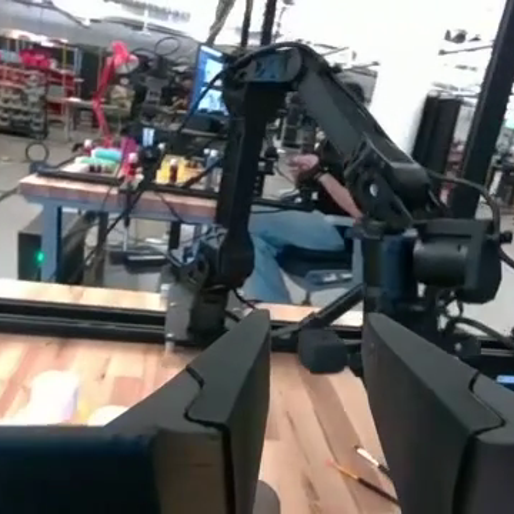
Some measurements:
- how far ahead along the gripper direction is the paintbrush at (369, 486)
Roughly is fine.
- That'd be 11 in.
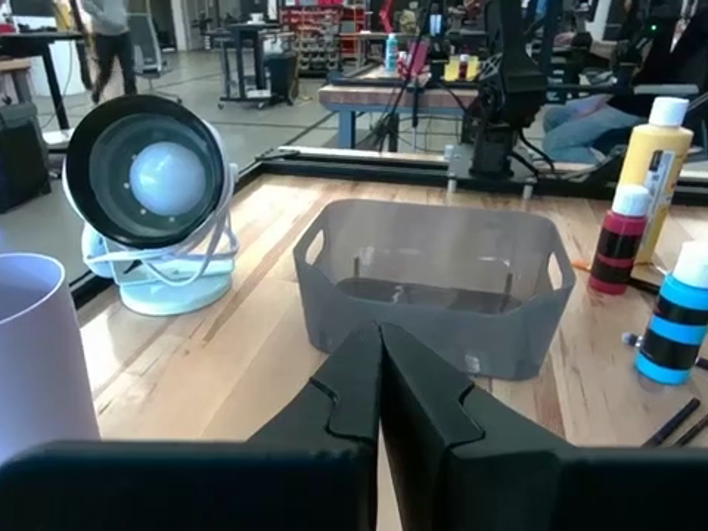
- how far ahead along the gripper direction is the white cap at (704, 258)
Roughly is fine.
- That'd be 7 in.
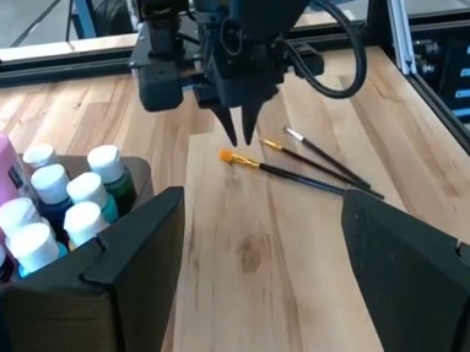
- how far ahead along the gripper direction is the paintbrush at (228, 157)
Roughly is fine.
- That'd be 14 in.
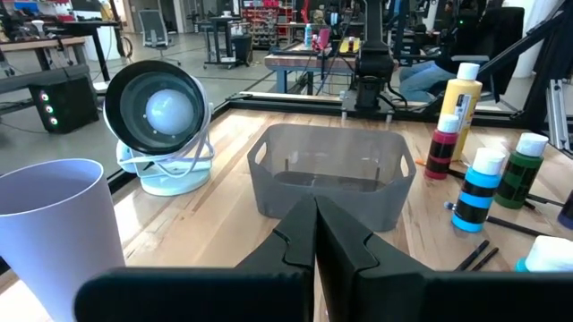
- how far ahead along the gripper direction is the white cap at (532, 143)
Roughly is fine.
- That'd be 10 in.
